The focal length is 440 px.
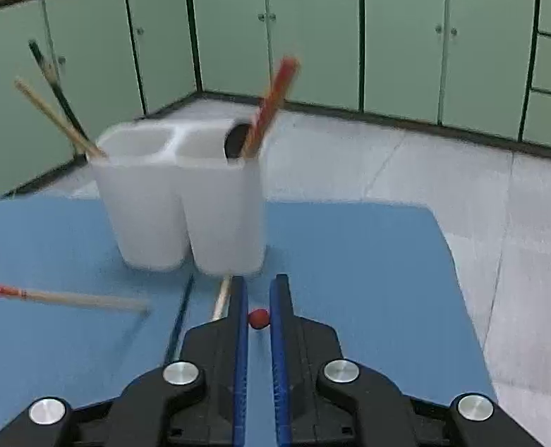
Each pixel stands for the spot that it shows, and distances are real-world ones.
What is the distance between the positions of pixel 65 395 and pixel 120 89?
1747 mm

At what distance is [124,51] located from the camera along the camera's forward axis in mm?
1732

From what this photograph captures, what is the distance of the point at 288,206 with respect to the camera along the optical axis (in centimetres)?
48.6

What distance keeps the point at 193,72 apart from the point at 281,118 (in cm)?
59.5

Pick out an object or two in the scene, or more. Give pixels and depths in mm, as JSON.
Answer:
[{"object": "black chopstick", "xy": [182, 311], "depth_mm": 358}, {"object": "holder", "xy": [186, 205], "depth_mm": 352}]

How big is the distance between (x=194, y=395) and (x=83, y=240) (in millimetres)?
415

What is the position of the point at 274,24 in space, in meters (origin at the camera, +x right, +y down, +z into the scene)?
(0.002, -0.917, 1.858)

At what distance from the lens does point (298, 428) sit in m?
0.07

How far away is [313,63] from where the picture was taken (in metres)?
1.88

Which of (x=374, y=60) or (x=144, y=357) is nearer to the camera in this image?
(x=144, y=357)

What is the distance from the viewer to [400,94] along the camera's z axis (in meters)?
1.75

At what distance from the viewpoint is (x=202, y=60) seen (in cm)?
217.3

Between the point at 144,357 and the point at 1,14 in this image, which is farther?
the point at 1,14

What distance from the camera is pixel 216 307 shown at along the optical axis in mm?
358

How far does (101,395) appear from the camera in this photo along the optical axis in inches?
11.26

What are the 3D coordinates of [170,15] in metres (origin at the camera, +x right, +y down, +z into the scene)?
(-0.516, -1.015, 1.914)

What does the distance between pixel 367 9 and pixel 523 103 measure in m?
0.75

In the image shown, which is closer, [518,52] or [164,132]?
[164,132]
